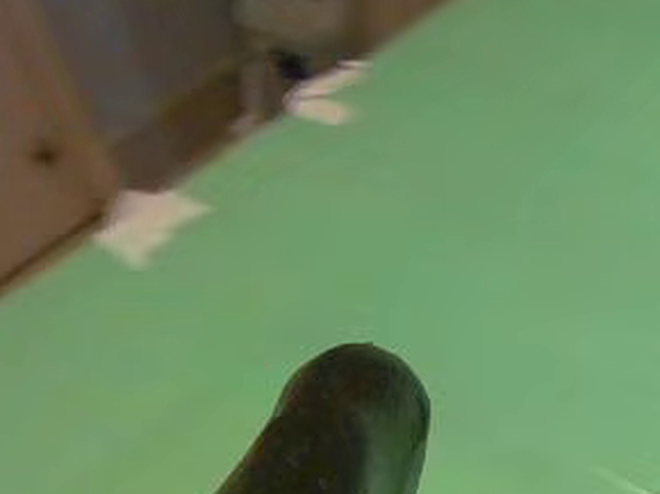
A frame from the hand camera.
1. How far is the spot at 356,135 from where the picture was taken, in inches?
18.6
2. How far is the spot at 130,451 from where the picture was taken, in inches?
13.3
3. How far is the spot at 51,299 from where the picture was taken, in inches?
16.2
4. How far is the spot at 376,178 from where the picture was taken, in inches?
17.3
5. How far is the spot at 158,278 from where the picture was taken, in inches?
16.1
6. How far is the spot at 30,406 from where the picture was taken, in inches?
14.4
